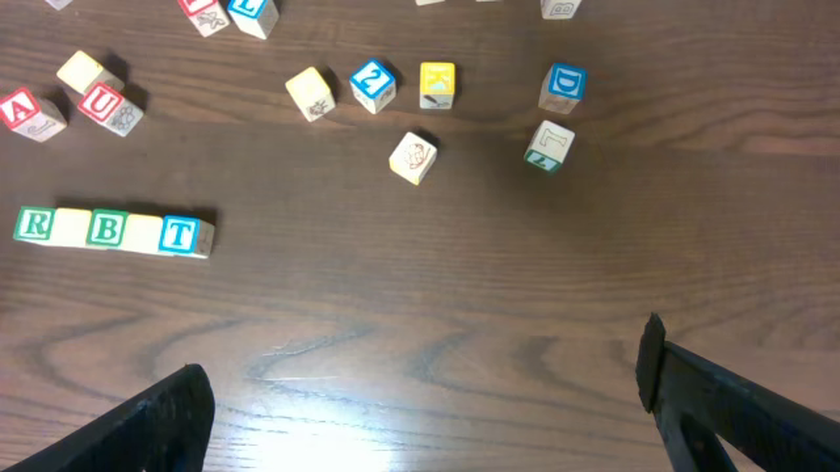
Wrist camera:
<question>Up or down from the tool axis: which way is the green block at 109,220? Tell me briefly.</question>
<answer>It's down in the gripper's frame.</answer>
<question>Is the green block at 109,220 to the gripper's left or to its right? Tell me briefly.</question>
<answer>Confirmed: left.</answer>
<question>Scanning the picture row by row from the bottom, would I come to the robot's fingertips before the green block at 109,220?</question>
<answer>Yes.</answer>
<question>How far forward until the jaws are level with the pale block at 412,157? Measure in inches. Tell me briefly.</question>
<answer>I'd say 11.2 inches.</answer>
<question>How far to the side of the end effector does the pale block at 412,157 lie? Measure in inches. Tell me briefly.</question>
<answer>0.2 inches left or so.</answer>
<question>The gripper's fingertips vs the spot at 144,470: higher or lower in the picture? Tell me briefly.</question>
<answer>In the picture, the gripper's fingertips appear higher than the spot at 144,470.</answer>
